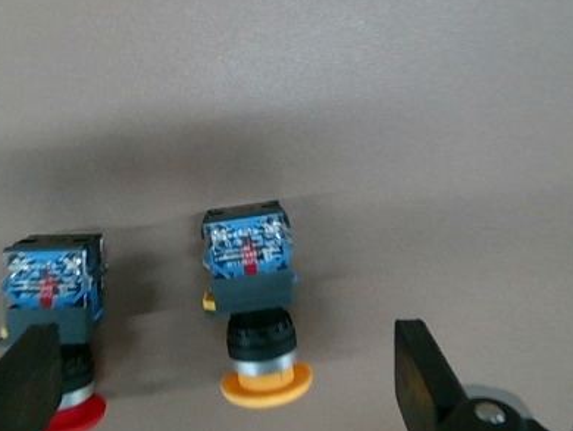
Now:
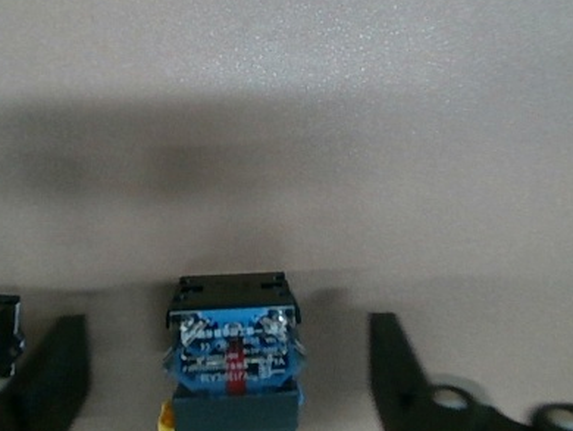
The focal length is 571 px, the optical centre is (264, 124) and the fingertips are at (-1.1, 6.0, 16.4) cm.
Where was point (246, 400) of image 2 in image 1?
[258, 277]
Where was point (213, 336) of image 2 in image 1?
[232, 237]
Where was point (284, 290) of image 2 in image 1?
[278, 208]
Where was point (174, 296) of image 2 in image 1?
[204, 218]
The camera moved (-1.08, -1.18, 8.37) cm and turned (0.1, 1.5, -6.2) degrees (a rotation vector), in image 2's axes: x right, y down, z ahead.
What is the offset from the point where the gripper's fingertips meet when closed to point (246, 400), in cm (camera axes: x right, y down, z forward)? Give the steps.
Match in image 1: (258, 277)
Lens distortion: small
Without the rotation = (258, 277) rotated by (-0.1, -1.5, 6.2) degrees = (226, 276)
Shift in y = 276 - 400 = -124 px
Pixels from centre = 276 - 124 = 152 px
Depth = (focal length * move down - pixels from centre * move ahead) / shift = (571 * (-1.18) - 152 * 8.37) / (-124) = (-673.78 - 1272.24) / (-124) = -1946.02 / (-124) = 15.7 cm
Right of the camera = (x - centre x) * depth / focal length = (246 - 264) * 15.7 / 571 = -0.5 cm
Down from the camera = (y - centre y) * depth / focal length = (400 - 124) * 15.7 / 571 = 7.6 cm
From the fingertips = (right, down, depth) - fingertips = (-0.5, 7.6, 15.7) - (-1.1, 6.0, 16.4) = (0.6, 1.6, -0.7) cm
Between the fingers? maybe
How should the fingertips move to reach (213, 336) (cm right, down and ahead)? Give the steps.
Match in image 1: (232, 237)
Lens distortion: small
Without the rotation = (232, 237) rotated by (-0.1, -1.5, 6.2) degrees = (205, 233)
Shift in y = 233 - 336 = -103 px
Pixels from centre = 233 - 124 = 109 px
Depth = (focal length * move down - pixels from centre * move ahead) / shift = (571 * (-1.18) - 109 * 8.37) / (-103) = (-673.78 - 912.33) / (-103) = -1586.11 / (-103) = 15.4 cm
Right of the camera = (x - centre x) * depth / focal length = (213 - 264) * 15.4 / 571 = -1.4 cm
Down from the camera = (y - centre y) * depth / focal length = (336 - 124) * 15.4 / 571 = 5.7 cm
From the fingertips = (right, down, depth) - fingertips = (-1.4, 5.7, 15.4) - (-1.1, 6.0, 16.4) = (-0.3, -0.3, -1.0) cm
Between the fingers? yes
